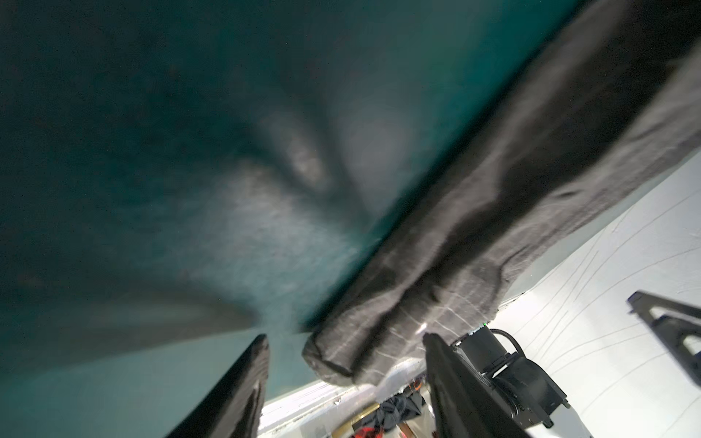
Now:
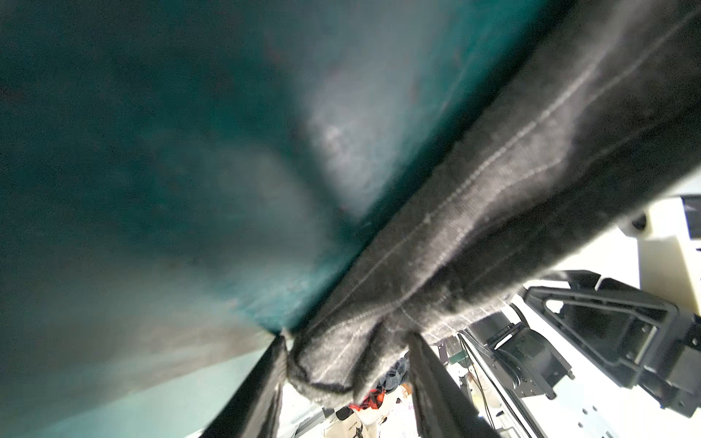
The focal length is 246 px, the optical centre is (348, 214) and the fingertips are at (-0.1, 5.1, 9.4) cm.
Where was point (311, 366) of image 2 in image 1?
[325, 345]
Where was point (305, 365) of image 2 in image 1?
[320, 345]
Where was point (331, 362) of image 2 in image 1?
[341, 344]
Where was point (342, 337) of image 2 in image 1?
[352, 322]
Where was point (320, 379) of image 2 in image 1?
[331, 358]
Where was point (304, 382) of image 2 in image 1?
[318, 359]
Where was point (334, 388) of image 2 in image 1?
[340, 370]
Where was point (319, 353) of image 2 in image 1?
[333, 334]
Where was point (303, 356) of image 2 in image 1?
[320, 336]
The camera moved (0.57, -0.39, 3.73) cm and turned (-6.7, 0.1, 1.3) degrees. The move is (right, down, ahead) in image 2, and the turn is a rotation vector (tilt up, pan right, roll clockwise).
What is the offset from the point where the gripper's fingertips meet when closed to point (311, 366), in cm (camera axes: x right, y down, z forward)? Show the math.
Match in image 1: (325, 345)
Lens distortion: small
Without the rotation = (325, 345) rotated by (6.7, -0.1, -1.3) degrees = (328, 311)
Disparity in y = 311 − 366 = -55 px
Pixels from centre = 311 − 214 = 97 px
Depth = (focal length × move down − pixels from centre × move ahead) / disparity = (246 × (-0.39) − 97 × 3.73) / (-55) = (-95.94 − 361.81) / (-55) = -457.75 / (-55) = 8.3 cm
Right of the camera ≈ -1.2 cm
Down from the camera ≈ 4.8 cm
From the fingertips = (right, down, depth) − fingertips = (-1.2, 4.8, 8.3) − (-0.1, 5.1, 9.4) = (-1.1, -0.3, -1.1) cm
Between the fingers? yes
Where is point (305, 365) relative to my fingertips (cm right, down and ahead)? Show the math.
Match in image 1: (320, 345)
Lens distortion: small
Without the rotation = (320, 345) rotated by (6.7, -0.1, -1.3) degrees = (324, 311)
Disparity in y = 311 − 365 = -54 px
Pixels from centre = 311 − 214 = 97 px
Depth = (focal length × move down − pixels from centre × move ahead) / disparity = (246 × (-0.39) − 97 × 3.73) / (-54) = (-95.94 − 361.81) / (-54) = -457.75 / (-54) = 8.5 cm
Right of the camera ≈ -1.5 cm
Down from the camera ≈ 4.9 cm
From the fingertips = (right, down, depth) − fingertips = (-1.5, 4.9, 8.5) − (-0.1, 5.1, 9.4) = (-1.4, -0.2, -0.9) cm
Between the fingers? yes
